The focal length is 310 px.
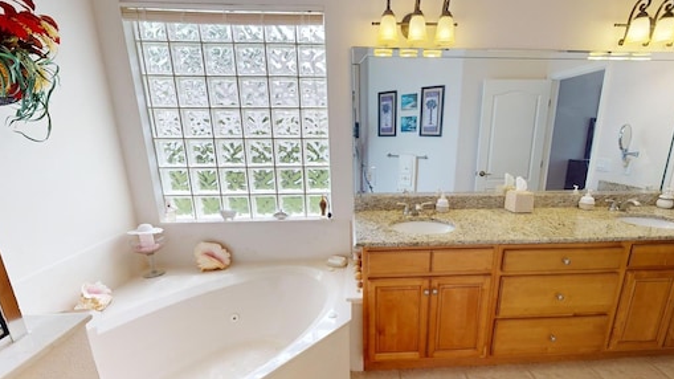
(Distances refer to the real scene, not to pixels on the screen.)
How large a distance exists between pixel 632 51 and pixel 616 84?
20 centimetres

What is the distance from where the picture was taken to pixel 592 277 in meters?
1.47

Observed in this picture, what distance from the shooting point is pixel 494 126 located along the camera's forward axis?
193 centimetres

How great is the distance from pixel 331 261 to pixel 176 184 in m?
1.14

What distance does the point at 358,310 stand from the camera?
162cm

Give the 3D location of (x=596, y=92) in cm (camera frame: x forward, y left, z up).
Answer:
(187, -169, 63)

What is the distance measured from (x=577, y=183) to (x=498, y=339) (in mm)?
1229

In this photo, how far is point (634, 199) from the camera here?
189 cm

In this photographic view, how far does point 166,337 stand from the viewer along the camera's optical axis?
1770mm

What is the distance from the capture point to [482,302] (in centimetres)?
154

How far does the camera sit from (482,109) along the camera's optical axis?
191cm

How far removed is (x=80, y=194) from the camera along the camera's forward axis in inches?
70.0

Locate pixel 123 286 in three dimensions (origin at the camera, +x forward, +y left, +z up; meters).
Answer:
(1.97, 1.24, -0.59)

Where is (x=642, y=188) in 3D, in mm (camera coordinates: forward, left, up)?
(1914, -2111, 3)

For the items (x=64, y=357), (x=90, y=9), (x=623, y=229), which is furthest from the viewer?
(x=90, y=9)

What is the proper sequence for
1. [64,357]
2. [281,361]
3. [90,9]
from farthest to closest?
[90,9], [281,361], [64,357]

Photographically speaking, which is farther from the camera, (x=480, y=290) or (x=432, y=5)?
(x=432, y=5)

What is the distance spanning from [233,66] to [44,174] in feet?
3.51

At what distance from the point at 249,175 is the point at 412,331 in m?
1.41

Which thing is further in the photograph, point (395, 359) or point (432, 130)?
point (432, 130)

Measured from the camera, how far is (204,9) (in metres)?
1.89

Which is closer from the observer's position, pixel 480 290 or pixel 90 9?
pixel 480 290

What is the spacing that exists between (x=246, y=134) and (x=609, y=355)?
2.61 meters
